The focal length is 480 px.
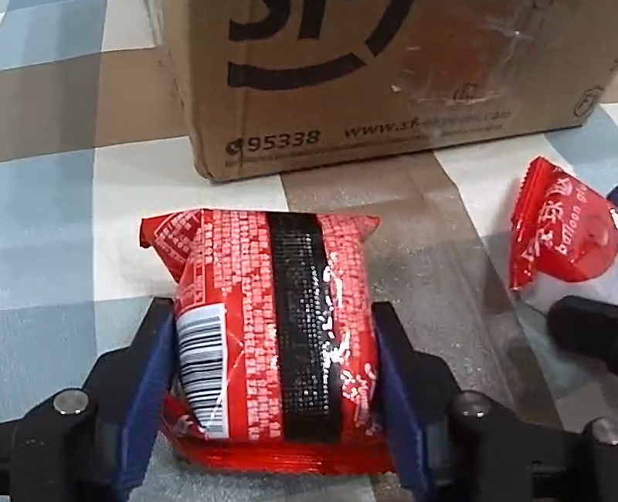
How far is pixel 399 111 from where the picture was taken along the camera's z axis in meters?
0.20

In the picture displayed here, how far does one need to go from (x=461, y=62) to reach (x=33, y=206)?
7.97 inches

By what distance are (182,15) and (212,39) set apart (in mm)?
15

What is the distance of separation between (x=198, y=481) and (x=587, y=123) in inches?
12.31

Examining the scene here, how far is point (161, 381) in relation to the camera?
0.325 feet

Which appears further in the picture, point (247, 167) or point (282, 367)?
point (247, 167)

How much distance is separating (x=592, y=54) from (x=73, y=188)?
276 mm

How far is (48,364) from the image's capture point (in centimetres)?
15.6

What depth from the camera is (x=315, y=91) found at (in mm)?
177

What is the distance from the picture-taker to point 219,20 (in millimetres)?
137

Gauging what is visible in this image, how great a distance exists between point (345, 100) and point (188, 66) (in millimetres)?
66

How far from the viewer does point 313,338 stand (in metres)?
0.10

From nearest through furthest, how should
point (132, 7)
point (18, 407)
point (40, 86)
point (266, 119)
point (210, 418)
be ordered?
point (210, 418) → point (18, 407) → point (266, 119) → point (40, 86) → point (132, 7)

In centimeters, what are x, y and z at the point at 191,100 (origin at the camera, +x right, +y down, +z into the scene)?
(-4.4, -5.5, 16.6)

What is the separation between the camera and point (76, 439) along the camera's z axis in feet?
0.23

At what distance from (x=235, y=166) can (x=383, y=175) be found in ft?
0.24

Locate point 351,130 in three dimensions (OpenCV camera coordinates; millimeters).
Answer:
(19, -53, 204)

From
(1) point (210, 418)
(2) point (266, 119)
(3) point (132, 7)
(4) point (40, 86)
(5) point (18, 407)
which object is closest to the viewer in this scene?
(1) point (210, 418)

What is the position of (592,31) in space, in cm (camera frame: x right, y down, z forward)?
(14.6, -10.4, 19.1)

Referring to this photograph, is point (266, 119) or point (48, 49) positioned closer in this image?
point (266, 119)

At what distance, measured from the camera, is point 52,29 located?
265mm

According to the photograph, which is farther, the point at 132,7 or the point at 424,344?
the point at 132,7

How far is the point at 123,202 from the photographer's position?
200mm
